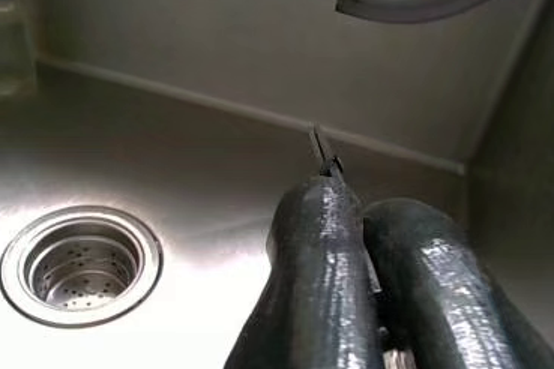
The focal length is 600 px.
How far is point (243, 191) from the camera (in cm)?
47.2
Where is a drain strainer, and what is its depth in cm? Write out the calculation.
Pixel: (83, 264)
Edges: (0, 267), (159, 267)
Size in pixels = 159 − 0 = 159 px
Real size ≈ 10.5 cm
Distance = focal length × real size ÷ size in pixels = 600 × 10.5 ÷ 159 = 39.6 cm
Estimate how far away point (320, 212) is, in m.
0.081
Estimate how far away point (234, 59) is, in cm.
50.9
